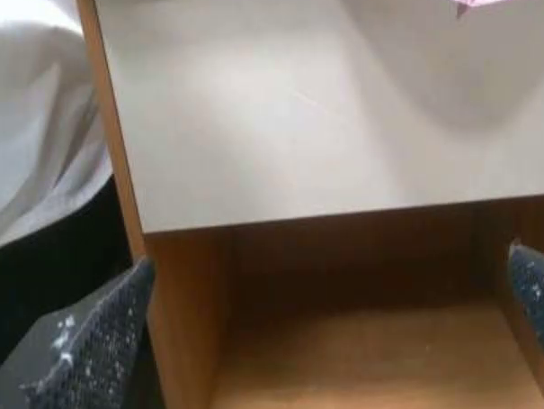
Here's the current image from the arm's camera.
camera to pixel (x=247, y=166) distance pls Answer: 339 millimetres
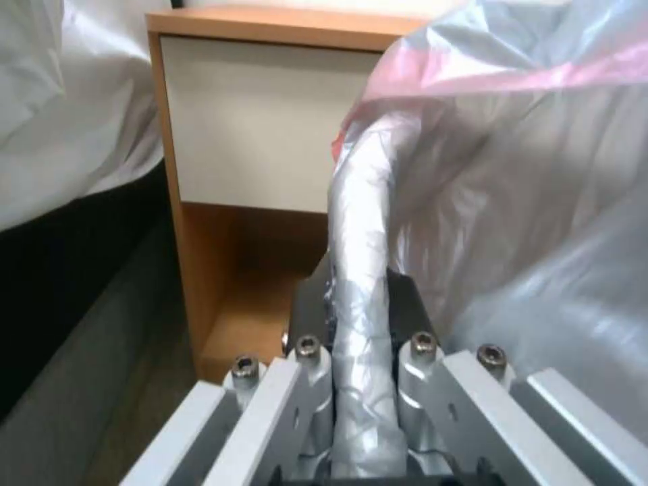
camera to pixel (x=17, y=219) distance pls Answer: 270 millimetres
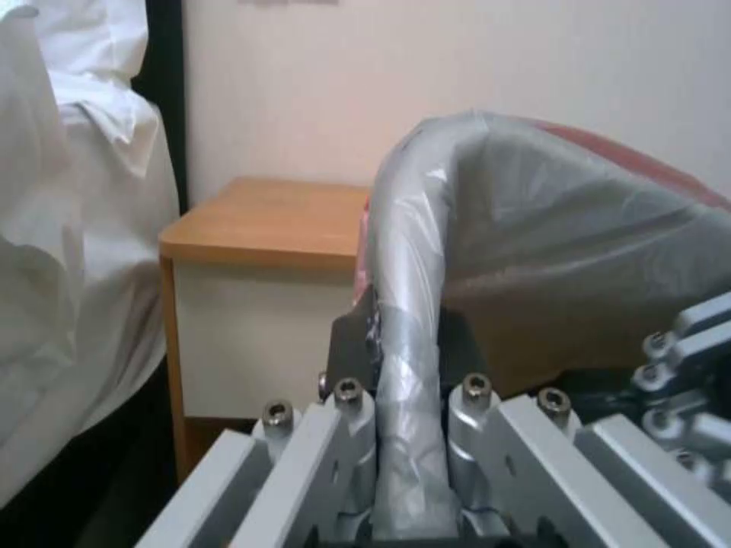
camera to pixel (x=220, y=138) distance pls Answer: 658 millimetres
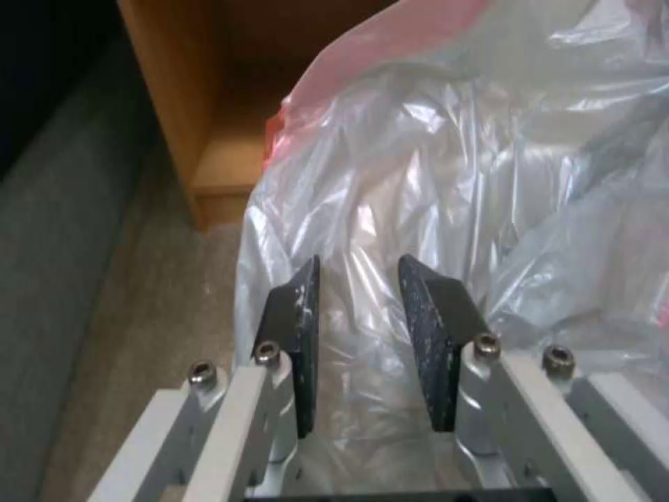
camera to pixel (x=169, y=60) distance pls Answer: 426 millimetres
